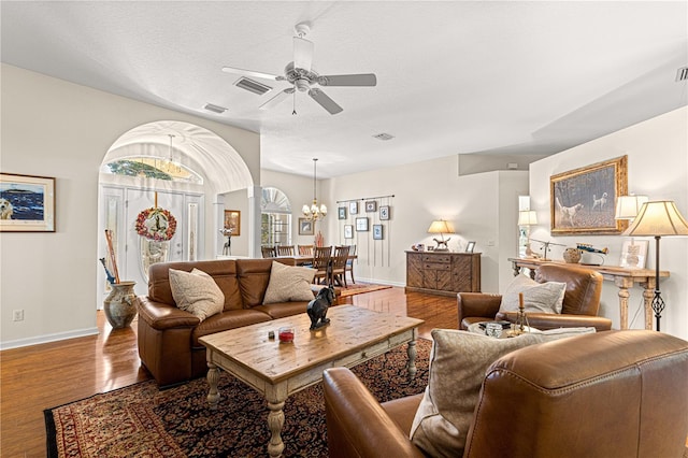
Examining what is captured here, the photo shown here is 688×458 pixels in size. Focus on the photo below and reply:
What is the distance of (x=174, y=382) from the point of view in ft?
7.97

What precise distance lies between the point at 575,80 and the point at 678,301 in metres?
2.38

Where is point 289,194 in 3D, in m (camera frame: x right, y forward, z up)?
(-1.48, 8.59, 0.95)

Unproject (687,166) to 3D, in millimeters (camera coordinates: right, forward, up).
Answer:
(3066, 2812, 561)

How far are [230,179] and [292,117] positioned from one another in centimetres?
196

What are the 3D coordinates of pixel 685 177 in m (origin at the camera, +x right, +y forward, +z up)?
(3.07, 2.84, 0.46)

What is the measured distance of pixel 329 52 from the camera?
2.88m

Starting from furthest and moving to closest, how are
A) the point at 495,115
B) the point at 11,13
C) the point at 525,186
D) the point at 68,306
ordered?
the point at 525,186 → the point at 495,115 → the point at 68,306 → the point at 11,13

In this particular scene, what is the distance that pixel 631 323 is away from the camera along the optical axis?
339 centimetres

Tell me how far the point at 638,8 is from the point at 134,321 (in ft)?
19.9

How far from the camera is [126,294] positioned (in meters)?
3.98

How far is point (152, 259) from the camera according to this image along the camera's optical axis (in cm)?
580

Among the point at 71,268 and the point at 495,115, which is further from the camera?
the point at 495,115

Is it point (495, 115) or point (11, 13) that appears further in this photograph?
point (495, 115)

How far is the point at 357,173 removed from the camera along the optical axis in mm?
8508

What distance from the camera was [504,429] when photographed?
638 millimetres

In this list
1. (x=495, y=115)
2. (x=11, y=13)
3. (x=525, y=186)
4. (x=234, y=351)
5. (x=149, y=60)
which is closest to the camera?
(x=234, y=351)

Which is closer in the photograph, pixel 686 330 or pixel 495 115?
pixel 686 330

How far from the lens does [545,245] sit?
15.6ft

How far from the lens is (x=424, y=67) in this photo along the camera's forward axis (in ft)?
10.3

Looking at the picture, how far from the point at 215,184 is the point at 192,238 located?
117cm

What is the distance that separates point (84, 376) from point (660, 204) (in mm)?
4956

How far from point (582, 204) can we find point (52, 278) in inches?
253
